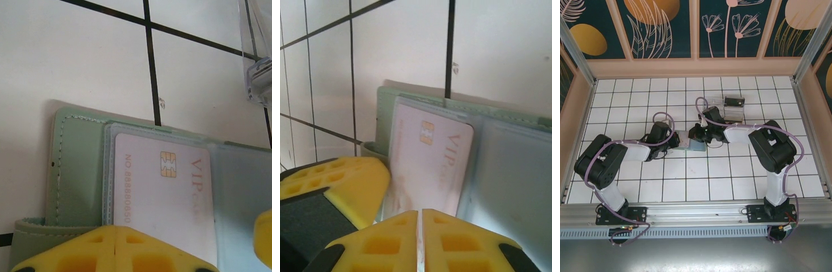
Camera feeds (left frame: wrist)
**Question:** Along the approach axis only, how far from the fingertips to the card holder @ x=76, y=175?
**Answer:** around 1.7 cm

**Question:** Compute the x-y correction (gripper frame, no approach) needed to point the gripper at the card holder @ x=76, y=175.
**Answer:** 1.5 cm to the left, 1.6 cm up

